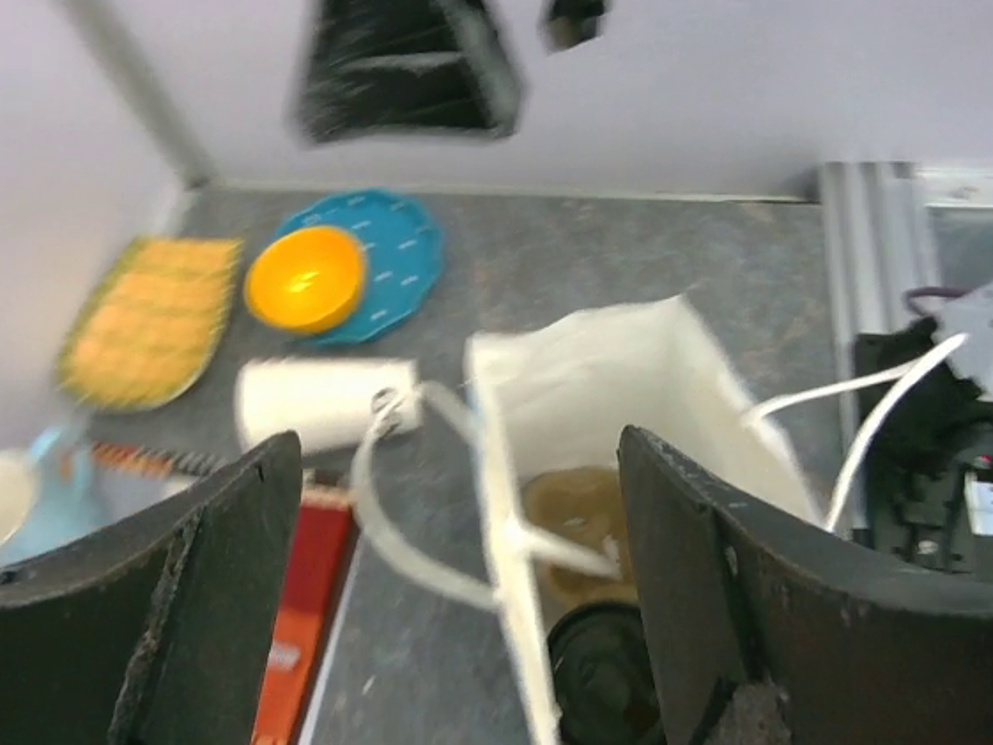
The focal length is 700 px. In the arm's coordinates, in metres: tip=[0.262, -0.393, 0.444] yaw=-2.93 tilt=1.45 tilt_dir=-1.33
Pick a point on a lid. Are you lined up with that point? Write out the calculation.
Lid: pixel (600, 657)
Spot straight below the gripper: (562, 660)
Error right in the picture ≈ 0.022 m
Error up in the picture ≈ 0.000 m
Picture right, in the arm's axes = (cos(yaw), sin(yaw)) = (cos(-2.93), sin(-2.93)) = (-0.978, -0.210)
Picture up, in the arm's axes = (-sin(yaw), cos(yaw)) = (0.210, -0.978)
Move = error right × picture right + error up × picture up = 0.022 × (-0.978, -0.210) + 0.000 × (0.210, -0.978) = (-0.022, -0.005) m
Target = tip + move = (0.262, -0.393) + (-0.022, -0.005) = (0.240, -0.398) m
Distance to move = √((-0.022)² + (-0.005)²) = 0.023 m
Lined up (within 0.02 m)? 0.023 ≥ 0.02, so no
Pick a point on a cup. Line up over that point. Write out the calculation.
Cup: pixel (321, 399)
Spot straight below the gripper: (562, 660)
Error right in the picture ≈ -0.188 m
Error up in the picture ≈ 0.217 m
Picture right, in the arm's axes = (cos(yaw), sin(yaw)) = (cos(-2.93), sin(-2.93)) = (-0.978, -0.210)
Picture up, in the arm's axes = (-sin(yaw), cos(yaw)) = (0.210, -0.978)
Move = error right × picture right + error up × picture up = -0.188 × (-0.978, -0.210) + 0.217 × (0.210, -0.978) = (0.229, -0.173) m
Target = tip + move = (0.262, -0.393) + (0.229, -0.173) = (0.491, -0.566) m
Distance to move = √(0.229² + (-0.173)²) = 0.287 m
Lined up already (within 0.02 m)? 0.287 ≥ 0.02, so no
